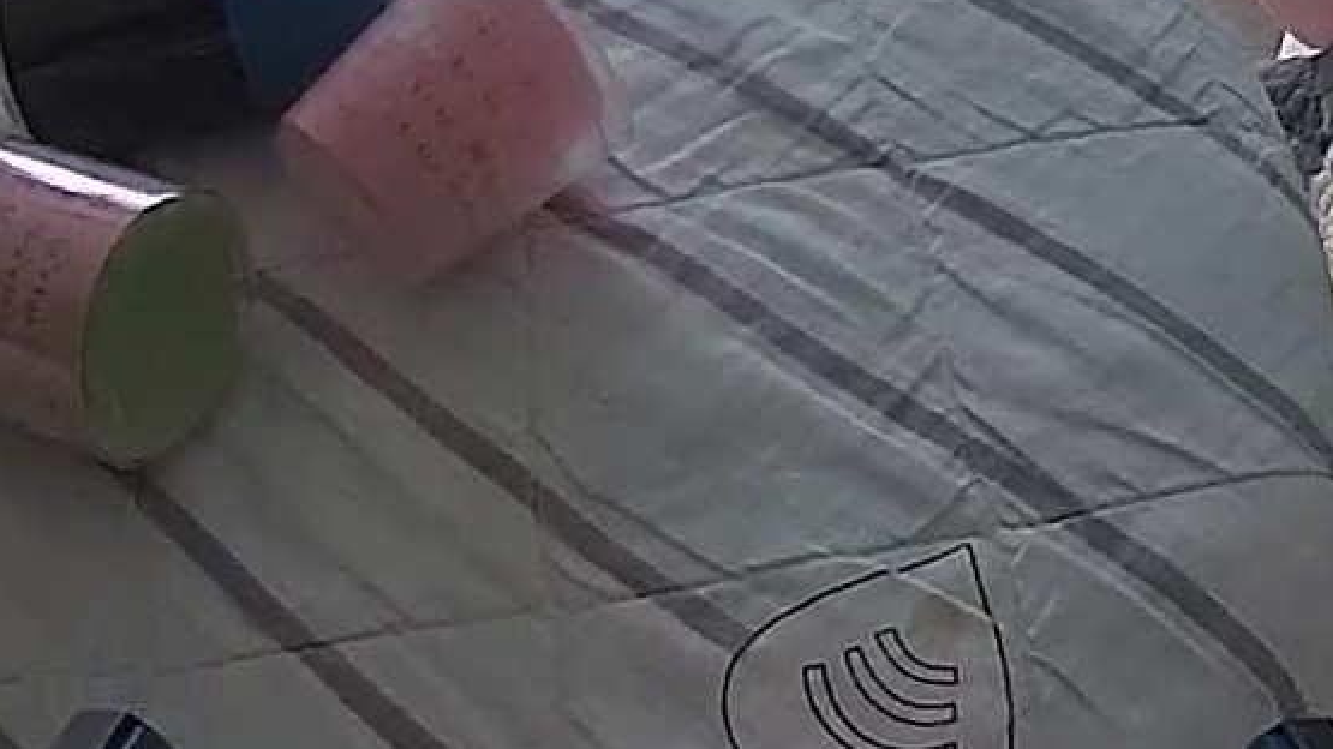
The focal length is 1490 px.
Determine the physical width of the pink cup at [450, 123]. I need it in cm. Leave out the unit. 7
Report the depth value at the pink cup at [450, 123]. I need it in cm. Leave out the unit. 34
